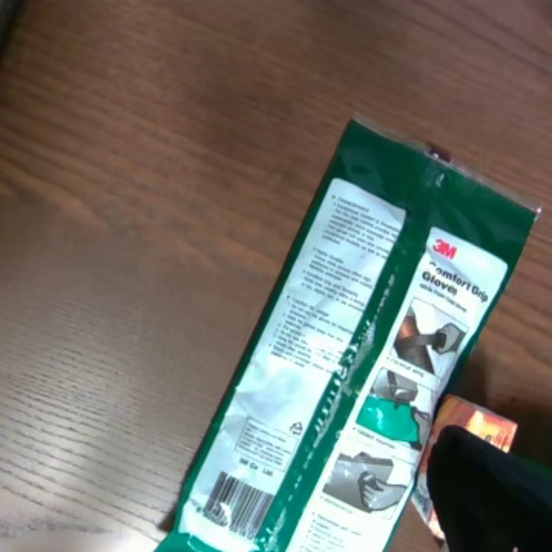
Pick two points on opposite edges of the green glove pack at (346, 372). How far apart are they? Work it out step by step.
True size ≈ 12.2 cm
Opposite edges: (254, 331), (433, 412)
Size in the image = √((433 - 254)² + (412 - 331)²) = 196 px
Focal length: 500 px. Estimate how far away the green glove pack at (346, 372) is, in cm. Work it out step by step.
Distance from the camera = focal length · true size / size in the image = 500 · 12.2 / 196 = 31.1 cm
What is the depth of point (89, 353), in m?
0.312
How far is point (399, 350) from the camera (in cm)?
30.7
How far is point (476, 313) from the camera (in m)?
0.317
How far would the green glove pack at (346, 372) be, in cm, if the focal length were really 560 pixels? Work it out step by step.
Distance from the camera = focal length · true size / size in the image = 560 · 12.2 / 196 = 34.9 cm
